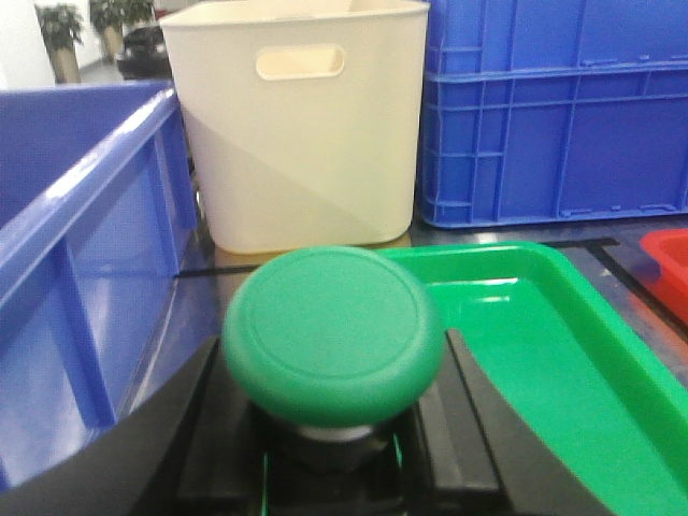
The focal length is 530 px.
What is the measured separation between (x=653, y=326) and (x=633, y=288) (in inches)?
2.17

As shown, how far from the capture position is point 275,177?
519 mm

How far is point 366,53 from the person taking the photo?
46.7 centimetres

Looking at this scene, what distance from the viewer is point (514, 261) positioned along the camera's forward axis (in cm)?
48.9

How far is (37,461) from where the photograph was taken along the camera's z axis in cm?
27.1

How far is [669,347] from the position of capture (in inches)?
15.87

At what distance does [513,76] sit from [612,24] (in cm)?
10.1

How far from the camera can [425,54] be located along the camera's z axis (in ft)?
1.722

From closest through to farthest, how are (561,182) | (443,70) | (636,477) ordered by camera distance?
(636,477)
(443,70)
(561,182)

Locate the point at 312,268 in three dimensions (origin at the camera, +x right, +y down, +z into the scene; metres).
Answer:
(-0.004, 0.006, 0.095)

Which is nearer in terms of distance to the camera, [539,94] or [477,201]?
[539,94]

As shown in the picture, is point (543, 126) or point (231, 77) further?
point (543, 126)

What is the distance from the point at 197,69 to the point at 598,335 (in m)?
0.388

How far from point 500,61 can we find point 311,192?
22.2 centimetres

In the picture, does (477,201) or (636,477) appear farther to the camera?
(477,201)

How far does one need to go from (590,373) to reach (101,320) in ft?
1.104

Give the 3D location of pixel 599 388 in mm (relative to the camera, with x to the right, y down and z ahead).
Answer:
(180, 104, 363)

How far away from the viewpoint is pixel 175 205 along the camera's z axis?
544 millimetres

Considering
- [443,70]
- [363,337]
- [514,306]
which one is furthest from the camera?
[443,70]

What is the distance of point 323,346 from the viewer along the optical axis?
0.266 ft

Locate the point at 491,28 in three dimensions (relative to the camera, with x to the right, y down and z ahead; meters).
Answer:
(0.148, -0.194, 0.499)

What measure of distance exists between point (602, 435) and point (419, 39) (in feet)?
1.149

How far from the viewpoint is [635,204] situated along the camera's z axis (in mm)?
590
